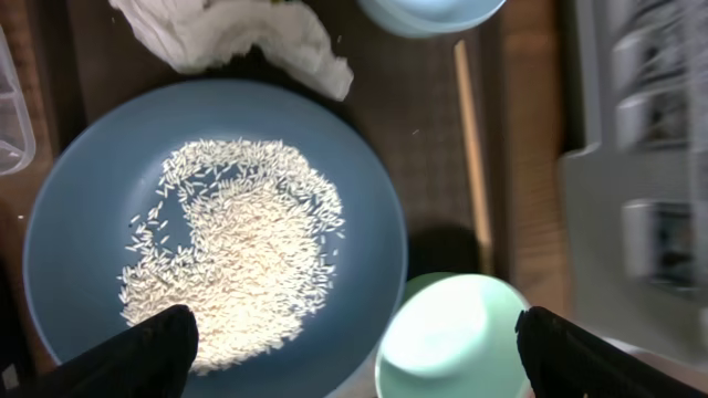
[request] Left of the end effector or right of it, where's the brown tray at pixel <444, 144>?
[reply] right
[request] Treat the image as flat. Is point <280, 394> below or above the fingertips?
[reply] below
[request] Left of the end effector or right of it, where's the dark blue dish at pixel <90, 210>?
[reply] left
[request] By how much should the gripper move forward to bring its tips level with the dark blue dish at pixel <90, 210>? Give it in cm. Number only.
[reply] 10.7
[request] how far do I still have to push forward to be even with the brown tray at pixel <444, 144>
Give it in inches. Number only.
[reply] 7.6
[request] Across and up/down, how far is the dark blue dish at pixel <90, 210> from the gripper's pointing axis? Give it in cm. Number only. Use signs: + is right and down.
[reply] [-15.0, 2.2]
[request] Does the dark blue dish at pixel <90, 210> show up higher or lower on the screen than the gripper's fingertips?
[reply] higher
